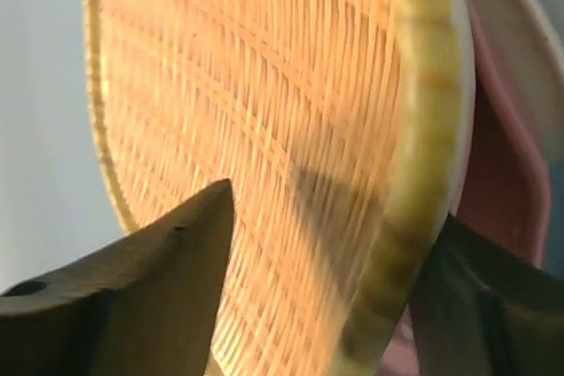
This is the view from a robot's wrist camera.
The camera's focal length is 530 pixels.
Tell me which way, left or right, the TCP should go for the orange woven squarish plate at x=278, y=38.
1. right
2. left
2. left
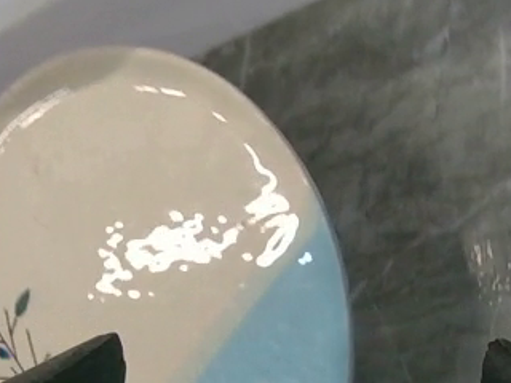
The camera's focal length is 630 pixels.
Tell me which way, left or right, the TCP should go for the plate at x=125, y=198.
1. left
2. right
1. left
